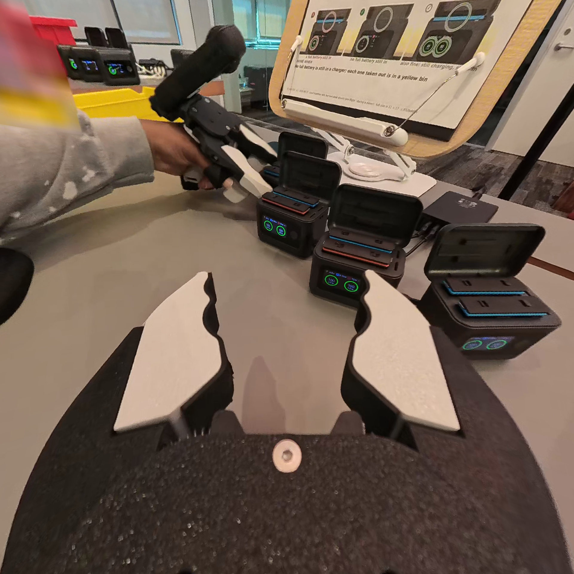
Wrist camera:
depth to the sleeve located at <71, 167> (centimeters) ... 25.2
the table located at <108, 279> or the surface at <105, 4> farther away ... surface at <105, 4>
line length the table located at <108, 279> to the surface at <340, 101> (centimeters) ... 36.3
the surface at <206, 302> distance from lens (centimeters) ... 9.9
distance camera to the surface at <103, 241> (centimeters) ... 29.2
the sleeve located at <71, 167> ↔ the surface at <545, 92> distance (centimeters) ... 404.9
